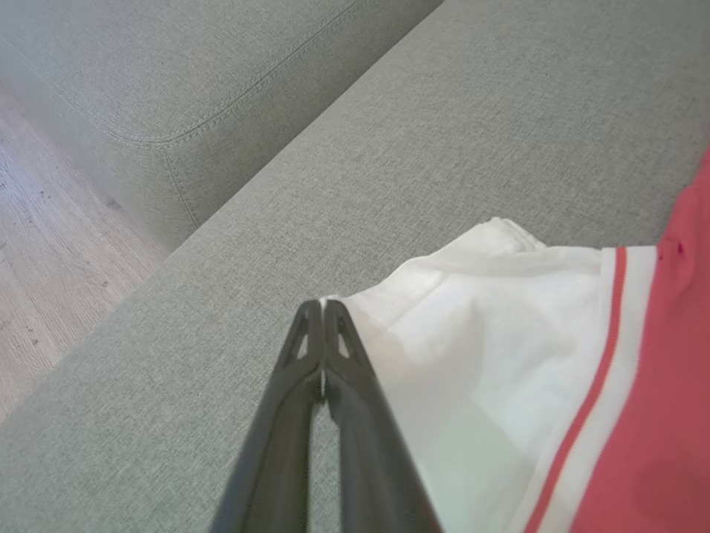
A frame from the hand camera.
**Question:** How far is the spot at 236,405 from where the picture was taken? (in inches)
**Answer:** ~6.2 inches

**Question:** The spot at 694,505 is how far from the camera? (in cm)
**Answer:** ~11.0 centimetres

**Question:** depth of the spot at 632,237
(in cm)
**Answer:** ~17.2 centimetres

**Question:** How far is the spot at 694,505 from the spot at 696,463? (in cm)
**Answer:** ~1.3 centimetres

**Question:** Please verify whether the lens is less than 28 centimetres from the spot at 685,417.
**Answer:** yes

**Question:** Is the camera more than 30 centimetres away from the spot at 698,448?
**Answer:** no

